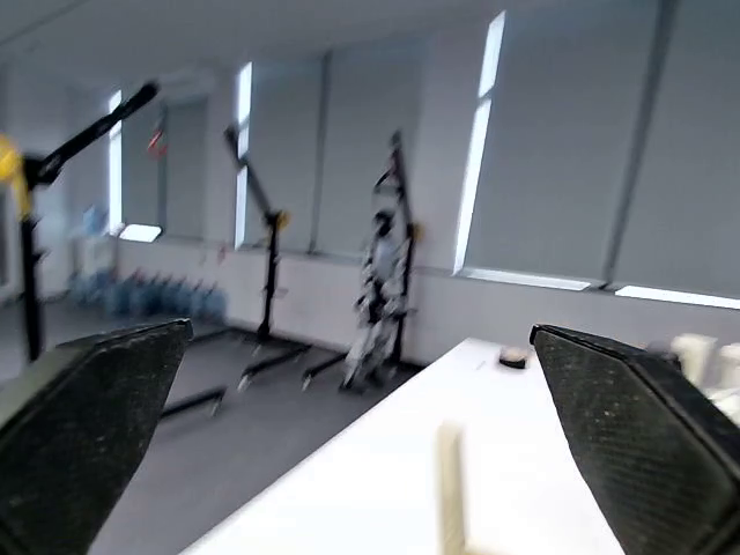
z offset the point at (x=155, y=409) from the point at (x=81, y=363): 1 inch
the point at (x=590, y=371) depth value: 3 inches
camera-to-point at (x=157, y=338) distance: 3 inches
the point at (x=155, y=409) to the point at (x=81, y=363) straight line: 1 inch
viewer distance to the point at (x=154, y=390): 3 inches
est. distance the point at (x=590, y=371) to the point at (x=157, y=338): 4 inches
